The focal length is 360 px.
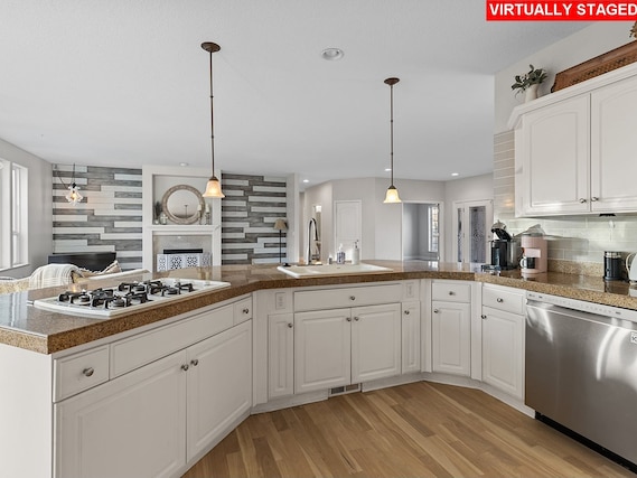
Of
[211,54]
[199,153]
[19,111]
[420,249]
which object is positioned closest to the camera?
[211,54]

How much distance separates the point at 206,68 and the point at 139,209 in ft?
16.0

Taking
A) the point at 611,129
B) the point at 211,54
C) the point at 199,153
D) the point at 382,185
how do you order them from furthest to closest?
the point at 382,185 > the point at 199,153 > the point at 211,54 > the point at 611,129

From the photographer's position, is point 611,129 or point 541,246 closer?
point 611,129

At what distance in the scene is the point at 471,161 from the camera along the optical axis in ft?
21.9

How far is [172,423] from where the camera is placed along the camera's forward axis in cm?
159

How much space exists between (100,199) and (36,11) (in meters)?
5.27

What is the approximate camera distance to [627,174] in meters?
2.02

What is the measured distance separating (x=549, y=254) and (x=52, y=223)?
7.56 m

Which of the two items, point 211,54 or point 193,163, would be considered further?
point 193,163

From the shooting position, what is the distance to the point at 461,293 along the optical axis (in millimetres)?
2743

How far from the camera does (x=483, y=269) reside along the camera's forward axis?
2846 mm

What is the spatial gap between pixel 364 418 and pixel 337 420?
179 mm

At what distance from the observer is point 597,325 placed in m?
1.89

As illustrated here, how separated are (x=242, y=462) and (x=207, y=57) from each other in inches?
104

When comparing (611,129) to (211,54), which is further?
(211,54)

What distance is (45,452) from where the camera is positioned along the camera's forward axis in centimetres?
112

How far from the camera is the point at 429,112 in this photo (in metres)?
3.89

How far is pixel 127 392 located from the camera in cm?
136

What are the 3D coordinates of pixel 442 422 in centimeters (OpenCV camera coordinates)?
(78, 116, 228)

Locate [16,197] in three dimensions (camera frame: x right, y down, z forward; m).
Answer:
(-4.60, -0.63, 5.21)

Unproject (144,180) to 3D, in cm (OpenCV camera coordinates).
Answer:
(-329, -110, 658)

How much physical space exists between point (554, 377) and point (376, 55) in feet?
7.82
